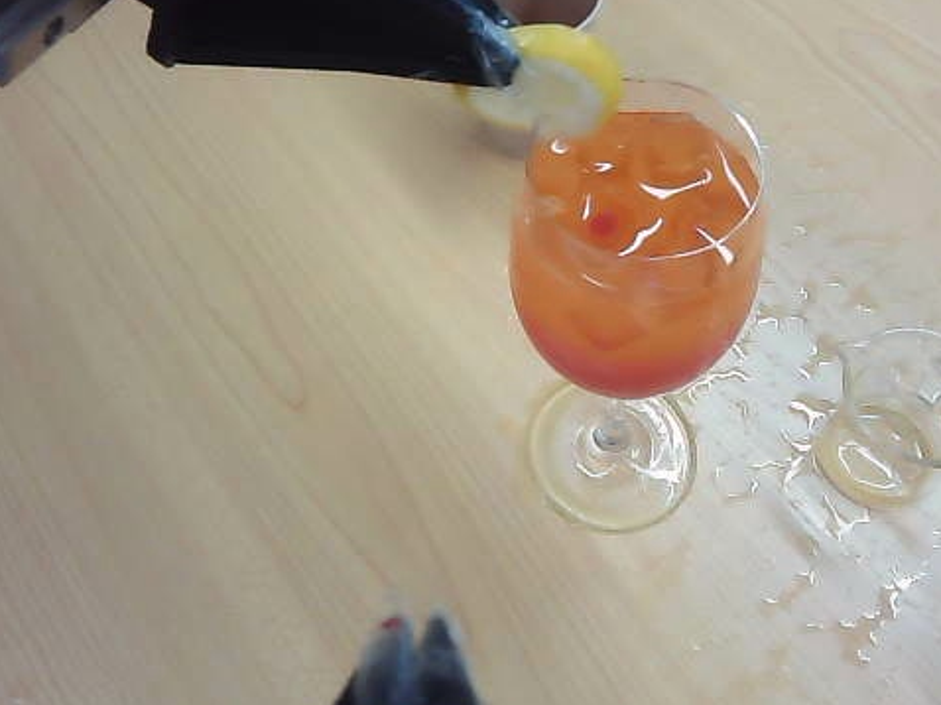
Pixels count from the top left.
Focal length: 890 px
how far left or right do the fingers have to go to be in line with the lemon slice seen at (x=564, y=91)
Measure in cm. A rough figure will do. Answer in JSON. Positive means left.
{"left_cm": -2}

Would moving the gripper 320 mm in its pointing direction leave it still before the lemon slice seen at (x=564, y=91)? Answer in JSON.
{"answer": false}

